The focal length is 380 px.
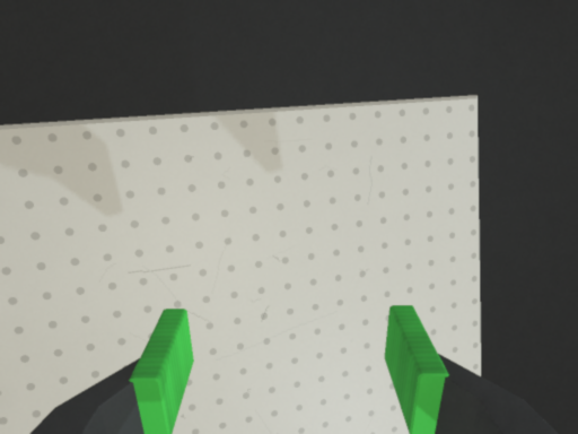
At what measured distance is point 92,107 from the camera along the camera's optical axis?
1013mm

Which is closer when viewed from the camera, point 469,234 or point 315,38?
point 469,234

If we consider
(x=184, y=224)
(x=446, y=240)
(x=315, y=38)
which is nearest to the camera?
(x=184, y=224)

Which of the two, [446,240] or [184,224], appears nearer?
[184,224]

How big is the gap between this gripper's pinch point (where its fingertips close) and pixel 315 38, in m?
1.139

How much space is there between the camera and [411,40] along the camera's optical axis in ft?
3.894

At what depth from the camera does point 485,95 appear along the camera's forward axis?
1.270 meters

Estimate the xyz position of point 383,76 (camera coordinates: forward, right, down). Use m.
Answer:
(1.182, 0.290, -0.433)

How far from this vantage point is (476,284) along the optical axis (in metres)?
0.220

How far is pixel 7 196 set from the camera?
161mm

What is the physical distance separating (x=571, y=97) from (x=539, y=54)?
0.667 ft

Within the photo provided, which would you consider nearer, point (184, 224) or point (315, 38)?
point (184, 224)

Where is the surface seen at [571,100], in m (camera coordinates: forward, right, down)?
(1.348, 0.994, -0.411)

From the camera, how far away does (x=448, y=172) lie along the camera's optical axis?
206 millimetres

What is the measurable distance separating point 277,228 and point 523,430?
0.127m

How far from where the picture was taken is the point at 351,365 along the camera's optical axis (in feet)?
0.684

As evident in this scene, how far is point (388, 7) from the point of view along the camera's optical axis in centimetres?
115.7

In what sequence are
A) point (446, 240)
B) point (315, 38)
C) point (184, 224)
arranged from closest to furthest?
point (184, 224) < point (446, 240) < point (315, 38)

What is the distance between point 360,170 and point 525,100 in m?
1.402

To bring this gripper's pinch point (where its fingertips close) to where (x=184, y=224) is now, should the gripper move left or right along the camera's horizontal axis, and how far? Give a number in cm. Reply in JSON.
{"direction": "left", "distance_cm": 4.9}

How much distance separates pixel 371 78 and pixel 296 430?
1.136 m

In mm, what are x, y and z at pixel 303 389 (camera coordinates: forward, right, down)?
(204, 7, 91)

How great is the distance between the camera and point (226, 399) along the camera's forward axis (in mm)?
195

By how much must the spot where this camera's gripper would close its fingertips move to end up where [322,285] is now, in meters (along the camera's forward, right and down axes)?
(0.066, 0.017, -0.005)

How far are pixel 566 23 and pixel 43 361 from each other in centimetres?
170.4
